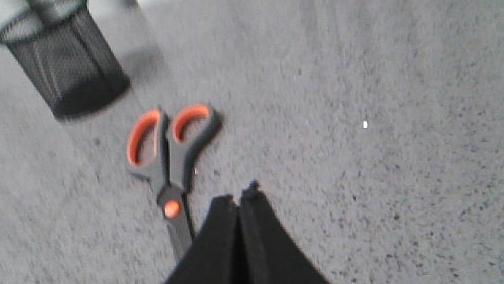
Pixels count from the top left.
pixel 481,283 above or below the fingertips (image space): Below
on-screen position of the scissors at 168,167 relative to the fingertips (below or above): Above
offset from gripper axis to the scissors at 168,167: Left 5 cm / down 10 cm
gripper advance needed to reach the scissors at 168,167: 22 cm
